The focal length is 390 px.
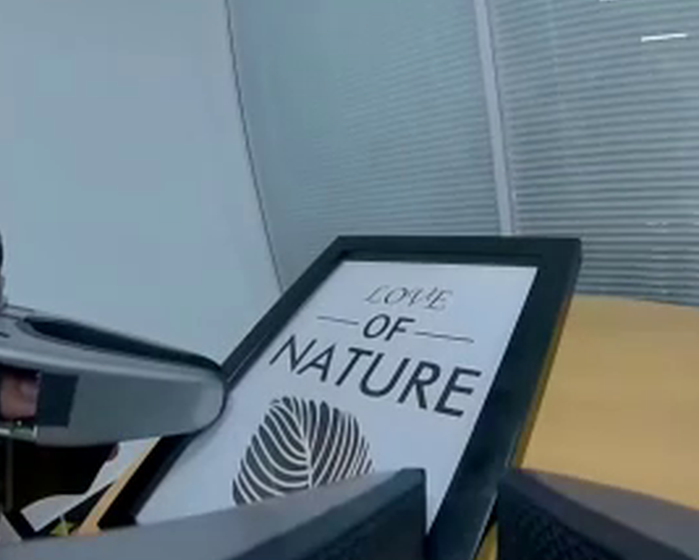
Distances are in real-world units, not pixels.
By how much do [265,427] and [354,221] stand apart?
1.233 m

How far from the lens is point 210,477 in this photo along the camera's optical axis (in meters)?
0.158

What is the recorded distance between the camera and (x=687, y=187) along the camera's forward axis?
66.4 cm

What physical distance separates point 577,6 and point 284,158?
111.5 centimetres

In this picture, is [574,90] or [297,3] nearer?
[574,90]

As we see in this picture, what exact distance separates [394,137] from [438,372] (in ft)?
3.682

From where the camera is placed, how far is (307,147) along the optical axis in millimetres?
1404

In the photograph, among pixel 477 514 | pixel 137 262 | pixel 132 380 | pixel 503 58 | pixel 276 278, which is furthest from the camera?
pixel 276 278

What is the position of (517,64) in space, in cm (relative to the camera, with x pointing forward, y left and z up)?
(84.5, -39.3, 54.5)

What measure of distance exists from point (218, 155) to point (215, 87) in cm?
28.7

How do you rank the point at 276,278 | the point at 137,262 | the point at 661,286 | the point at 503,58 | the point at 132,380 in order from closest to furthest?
1. the point at 132,380
2. the point at 661,286
3. the point at 503,58
4. the point at 137,262
5. the point at 276,278

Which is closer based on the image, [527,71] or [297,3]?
[527,71]

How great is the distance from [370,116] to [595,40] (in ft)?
2.260

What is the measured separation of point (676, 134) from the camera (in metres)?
0.646

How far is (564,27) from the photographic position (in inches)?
29.03

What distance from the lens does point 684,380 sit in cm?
37.1

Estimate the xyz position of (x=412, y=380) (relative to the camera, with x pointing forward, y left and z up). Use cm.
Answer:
(14.2, -2.2, -3.7)

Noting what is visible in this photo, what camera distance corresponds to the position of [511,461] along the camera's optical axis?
109mm

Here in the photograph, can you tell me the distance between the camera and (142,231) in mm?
1484

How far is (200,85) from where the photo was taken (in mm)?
1572

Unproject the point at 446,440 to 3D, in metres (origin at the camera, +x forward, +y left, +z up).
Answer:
(0.123, -0.030, -0.054)

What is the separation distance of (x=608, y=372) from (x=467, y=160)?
74.5 centimetres

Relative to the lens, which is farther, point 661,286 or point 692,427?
point 661,286
